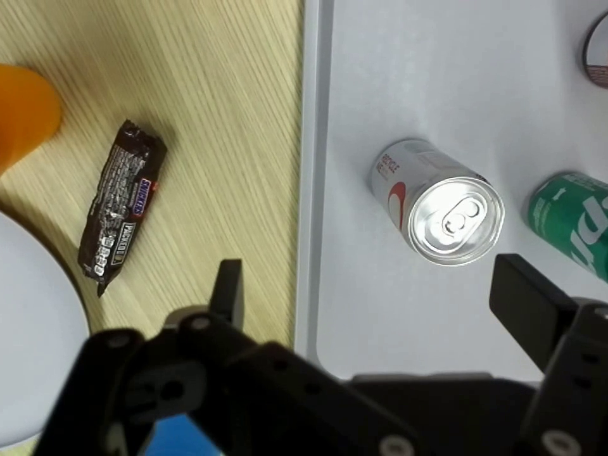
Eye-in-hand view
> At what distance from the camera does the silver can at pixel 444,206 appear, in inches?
Close to 10.1 in.
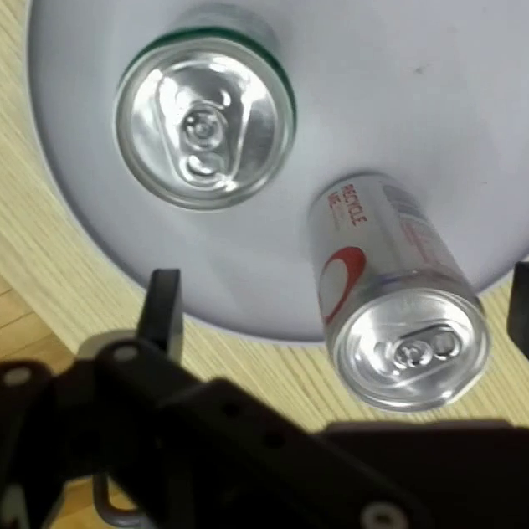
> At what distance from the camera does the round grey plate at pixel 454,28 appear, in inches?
Close to 10.6 in.
